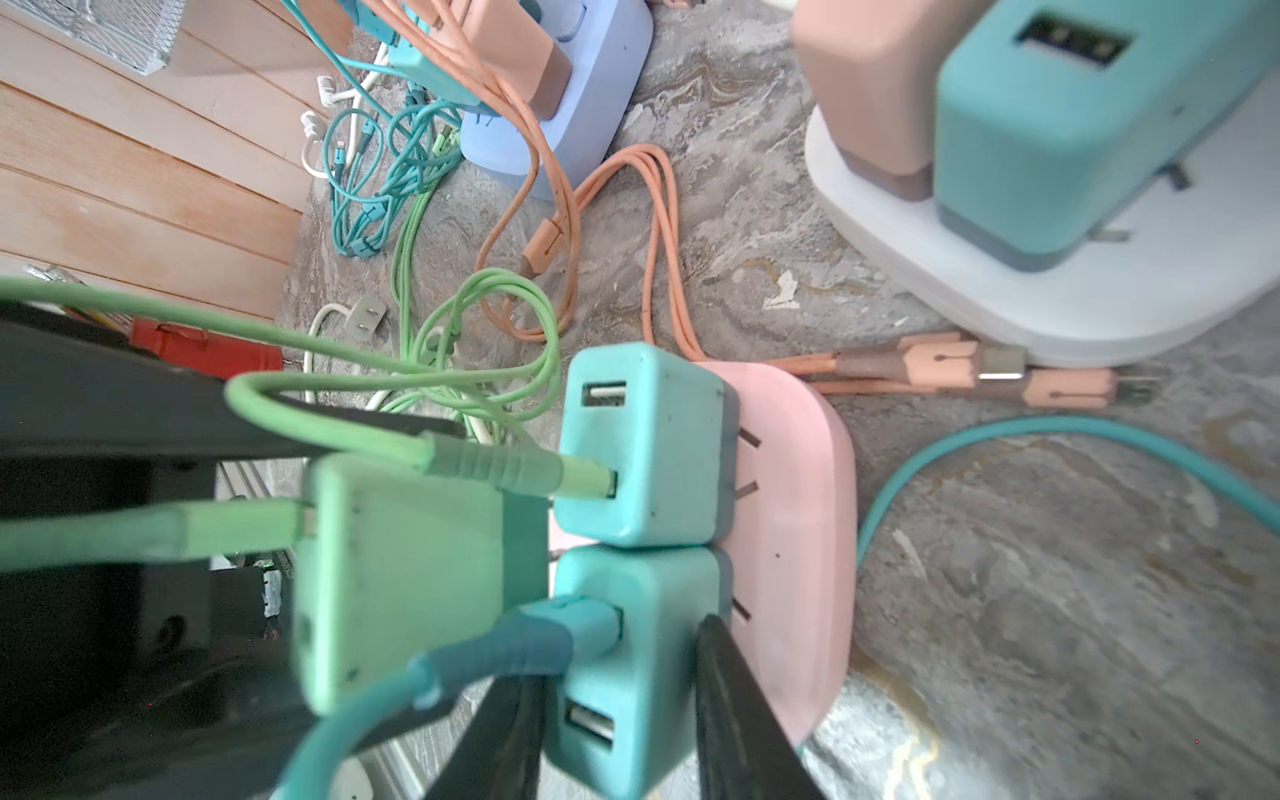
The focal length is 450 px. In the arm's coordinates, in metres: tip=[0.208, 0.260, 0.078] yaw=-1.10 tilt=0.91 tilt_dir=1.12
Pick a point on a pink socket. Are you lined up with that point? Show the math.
Pink socket: pixel (797, 519)
Going straight down, the gripper lands at: (604, 647)
Gap right in the picture ≈ 0.031 m
Gap up in the picture ≈ 0.023 m
Picture right, in the arm's axes = (cos(yaw), sin(yaw)) = (cos(-1.10), sin(-1.10)) = (0.454, -0.891)
Picture up, in the arm's axes = (-sin(yaw), cos(yaw)) = (0.891, 0.454)
Move = gap right * picture right + gap up * picture up = 0.031 * (0.454, -0.891) + 0.023 * (0.891, 0.454) = (0.035, -0.017) m
Goal = tip + move = (0.208, 0.260) + (0.035, -0.017) = (0.243, 0.243) m
Length of the move = sqrt(0.035^2 + (-0.017)^2) = 0.039 m
Lined up (within 0.02 m)? 0.039 >= 0.02, so no
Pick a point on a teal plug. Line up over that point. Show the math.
Teal plug: pixel (651, 595)
Going straight down, the gripper lands at: (604, 647)
Gap right in the picture ≈ 0.015 m
Gap up in the picture ≈ 0.012 m
Picture right, in the arm's axes = (cos(yaw), sin(yaw)) = (cos(-1.10), sin(-1.10)) = (0.454, -0.891)
Picture up, in the arm's axes = (-sin(yaw), cos(yaw)) = (0.891, 0.454)
Move = gap right * picture right + gap up * picture up = 0.015 * (0.454, -0.891) + 0.012 * (0.891, 0.454) = (0.018, -0.008) m
Goal = tip + move = (0.208, 0.260) + (0.018, -0.008) = (0.226, 0.252) m
Length of the move = sqrt(0.018^2 + (-0.008)^2) = 0.01970 m
Lined up before moving (within 0.02 m)? 0.01970 < 0.02, so yes
